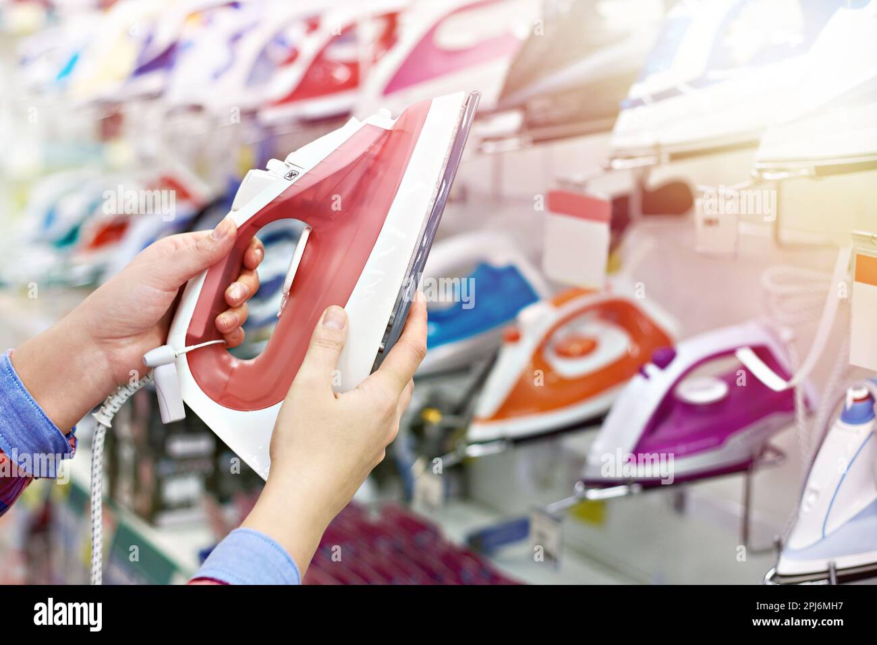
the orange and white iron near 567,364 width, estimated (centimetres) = 13
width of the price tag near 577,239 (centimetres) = 6
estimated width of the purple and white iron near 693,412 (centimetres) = 13
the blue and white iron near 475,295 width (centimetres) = 11
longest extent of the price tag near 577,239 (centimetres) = 8
